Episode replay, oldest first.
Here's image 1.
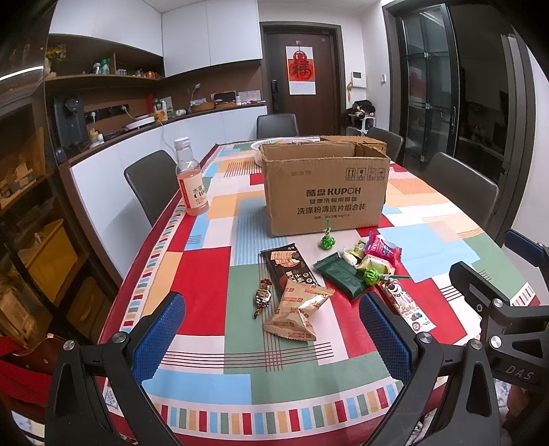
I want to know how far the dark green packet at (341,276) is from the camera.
About 304 mm.

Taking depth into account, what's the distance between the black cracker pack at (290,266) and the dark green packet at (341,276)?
About 81 mm.

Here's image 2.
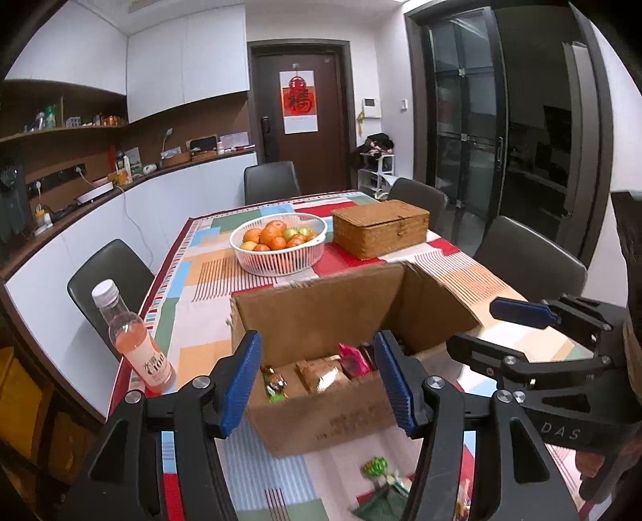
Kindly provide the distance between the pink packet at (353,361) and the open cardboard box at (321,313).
About 78 mm.

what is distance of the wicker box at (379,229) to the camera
About 590 mm.

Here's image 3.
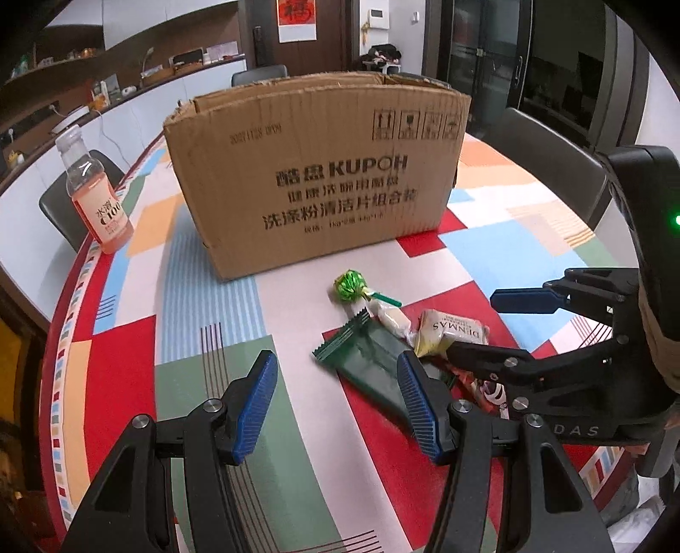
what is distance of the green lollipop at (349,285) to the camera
About 202 mm.

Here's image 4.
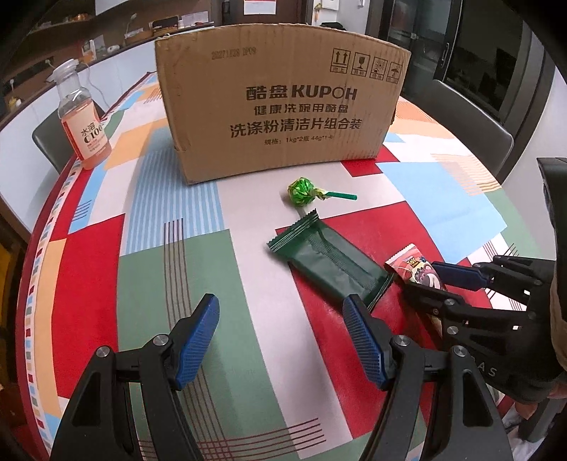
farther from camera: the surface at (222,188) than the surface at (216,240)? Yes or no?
Yes.

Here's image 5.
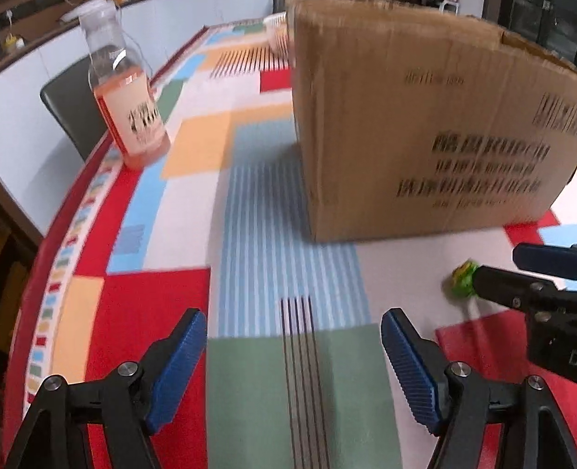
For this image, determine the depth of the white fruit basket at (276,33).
About 444 mm.

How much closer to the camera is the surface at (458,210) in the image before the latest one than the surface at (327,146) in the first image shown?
231 mm.

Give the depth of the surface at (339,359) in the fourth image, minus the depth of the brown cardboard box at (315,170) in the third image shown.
-42 mm.

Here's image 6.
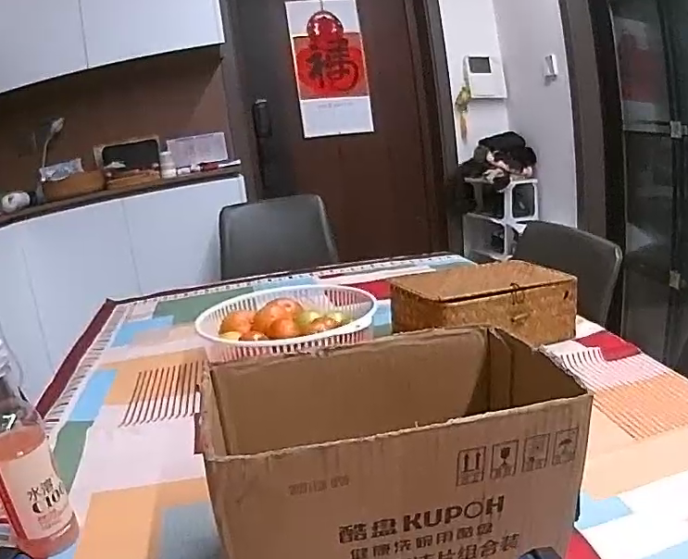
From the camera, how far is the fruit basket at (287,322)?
About 727 mm.

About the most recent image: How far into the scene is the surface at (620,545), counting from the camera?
About 381 mm.

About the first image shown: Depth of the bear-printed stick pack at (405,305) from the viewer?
About 237 mm.

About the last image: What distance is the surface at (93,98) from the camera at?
About 2188 mm.

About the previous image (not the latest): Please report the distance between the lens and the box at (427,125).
About 128 mm.

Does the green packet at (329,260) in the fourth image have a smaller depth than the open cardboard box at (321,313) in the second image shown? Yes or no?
Yes.

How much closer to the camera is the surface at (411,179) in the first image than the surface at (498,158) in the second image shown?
452 mm.

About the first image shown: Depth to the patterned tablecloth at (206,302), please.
About 295 mm.

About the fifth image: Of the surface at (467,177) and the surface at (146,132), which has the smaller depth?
The surface at (467,177).

